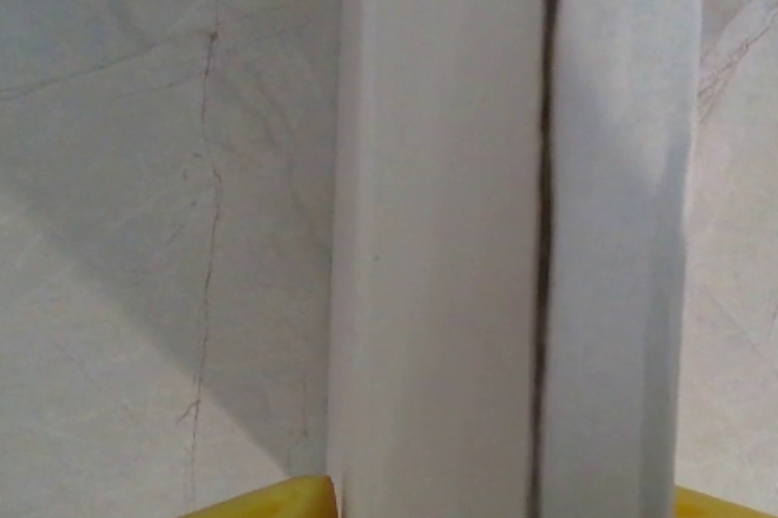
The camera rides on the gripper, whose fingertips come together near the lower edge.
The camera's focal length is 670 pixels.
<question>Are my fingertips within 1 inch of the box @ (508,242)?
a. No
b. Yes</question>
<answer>a.</answer>
